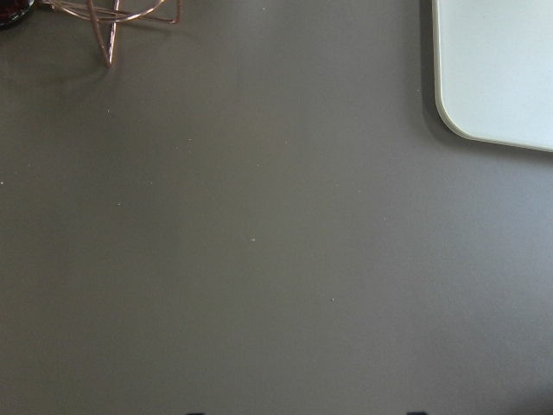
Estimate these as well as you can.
pixel (51,116) distance from lens (inches):
10.4
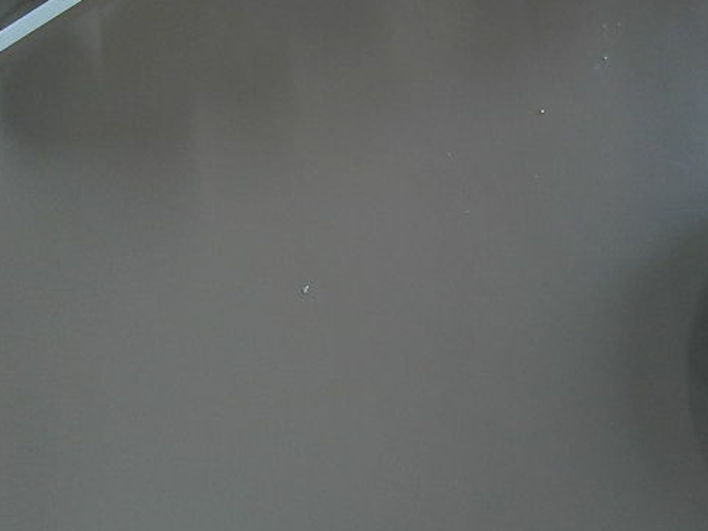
pixel (705,493) distance from lens (inches):
14.0
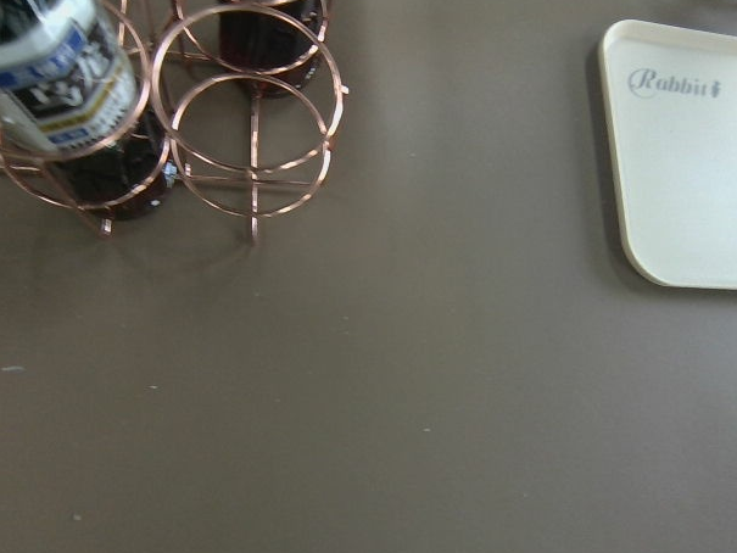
pixel (726,339) distance from lens (inches):
16.1
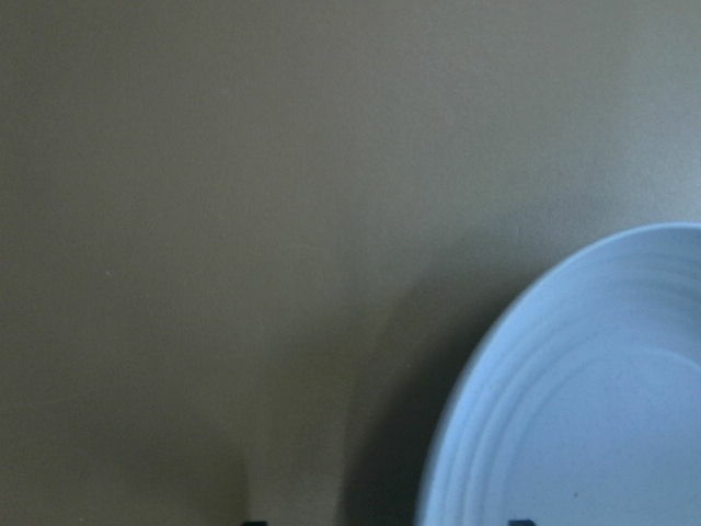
pixel (558,343) distance from lens (inches):
7.4
